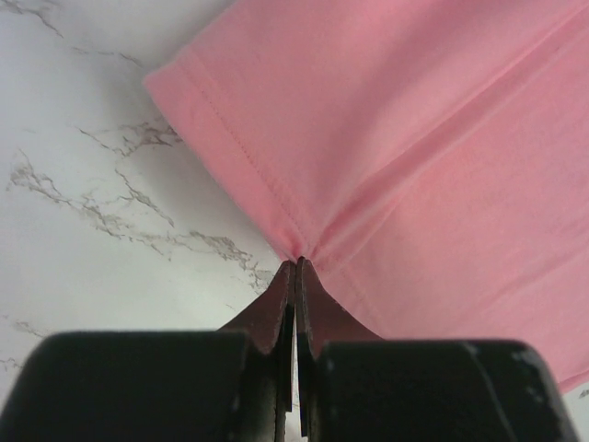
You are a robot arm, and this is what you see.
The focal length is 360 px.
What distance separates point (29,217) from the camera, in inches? About 6.8 inches.
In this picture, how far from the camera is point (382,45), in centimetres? About 16.8 centimetres.
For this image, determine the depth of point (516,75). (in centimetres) About 18.0 centimetres.
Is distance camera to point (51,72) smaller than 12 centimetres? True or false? False.
